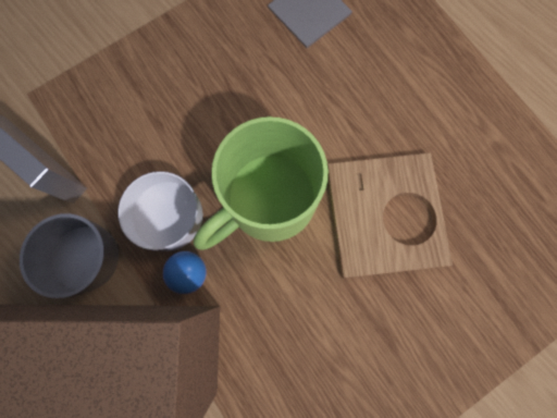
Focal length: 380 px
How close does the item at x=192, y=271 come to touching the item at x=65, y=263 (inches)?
around 2 inches
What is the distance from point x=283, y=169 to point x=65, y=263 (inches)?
around 8 inches
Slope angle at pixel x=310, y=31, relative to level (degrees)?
around 0°
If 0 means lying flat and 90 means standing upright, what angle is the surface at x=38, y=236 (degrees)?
around 87°
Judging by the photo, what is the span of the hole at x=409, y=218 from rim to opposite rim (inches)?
around 2 inches
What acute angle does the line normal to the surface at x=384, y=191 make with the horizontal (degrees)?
around 90°
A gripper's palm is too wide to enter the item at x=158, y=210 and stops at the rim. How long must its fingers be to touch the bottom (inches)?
around 1 inch
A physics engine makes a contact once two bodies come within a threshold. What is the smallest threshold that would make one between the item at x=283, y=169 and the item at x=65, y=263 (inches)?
around 3 inches
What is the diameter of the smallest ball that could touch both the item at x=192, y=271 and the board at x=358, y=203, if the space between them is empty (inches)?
around 5 inches
